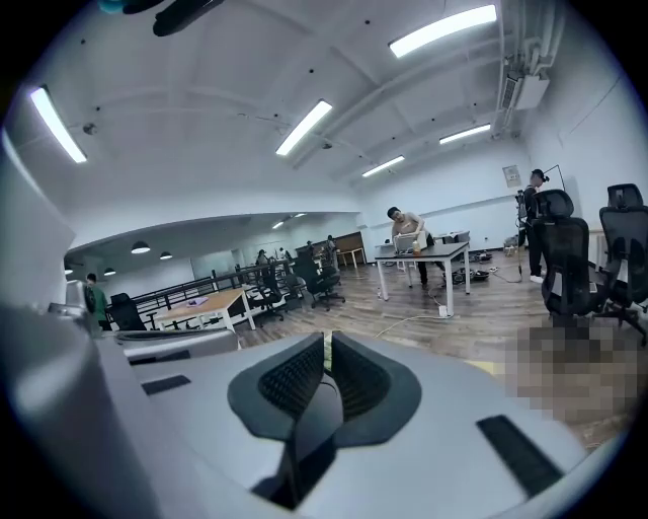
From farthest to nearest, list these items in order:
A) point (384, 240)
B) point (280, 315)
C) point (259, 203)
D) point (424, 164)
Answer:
1. point (384, 240)
2. point (424, 164)
3. point (259, 203)
4. point (280, 315)

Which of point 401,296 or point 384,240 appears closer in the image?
point 401,296

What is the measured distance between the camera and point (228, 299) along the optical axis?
1.706m

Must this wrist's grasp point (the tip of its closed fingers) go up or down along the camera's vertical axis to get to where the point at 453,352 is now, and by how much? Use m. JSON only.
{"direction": "down", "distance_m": 0.737}

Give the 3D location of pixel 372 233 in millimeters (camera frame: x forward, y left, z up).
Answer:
(5653, -1687, 951)

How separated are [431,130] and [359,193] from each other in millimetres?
3313

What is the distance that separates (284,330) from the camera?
210.5 centimetres

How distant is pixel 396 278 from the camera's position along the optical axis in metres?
3.405

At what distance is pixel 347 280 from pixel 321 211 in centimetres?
212.4

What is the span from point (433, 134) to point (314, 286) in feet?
14.338

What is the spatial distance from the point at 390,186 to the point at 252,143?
4281 millimetres

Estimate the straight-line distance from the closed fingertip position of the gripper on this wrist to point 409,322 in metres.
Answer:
1.920

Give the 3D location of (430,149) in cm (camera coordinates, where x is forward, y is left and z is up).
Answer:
(323.4, -284.8, 301.6)

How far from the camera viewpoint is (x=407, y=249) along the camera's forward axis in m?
2.072

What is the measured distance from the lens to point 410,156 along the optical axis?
12.100 ft

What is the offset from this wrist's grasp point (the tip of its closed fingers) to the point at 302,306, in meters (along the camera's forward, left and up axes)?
(2.906, 0.507, -0.919)

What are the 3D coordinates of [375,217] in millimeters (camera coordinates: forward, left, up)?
(5431, -1755, 1526)

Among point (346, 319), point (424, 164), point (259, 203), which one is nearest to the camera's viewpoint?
point (346, 319)

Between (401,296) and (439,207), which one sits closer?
(401,296)

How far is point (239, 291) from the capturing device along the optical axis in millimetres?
2102

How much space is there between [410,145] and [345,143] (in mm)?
1688

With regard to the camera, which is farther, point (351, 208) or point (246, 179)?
point (351, 208)

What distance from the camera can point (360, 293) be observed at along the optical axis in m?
3.025

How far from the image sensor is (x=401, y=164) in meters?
4.060

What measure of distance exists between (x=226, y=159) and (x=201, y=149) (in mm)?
539

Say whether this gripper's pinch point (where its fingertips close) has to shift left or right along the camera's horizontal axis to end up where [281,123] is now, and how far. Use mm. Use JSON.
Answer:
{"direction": "left", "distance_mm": 620}

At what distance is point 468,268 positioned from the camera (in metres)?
1.678
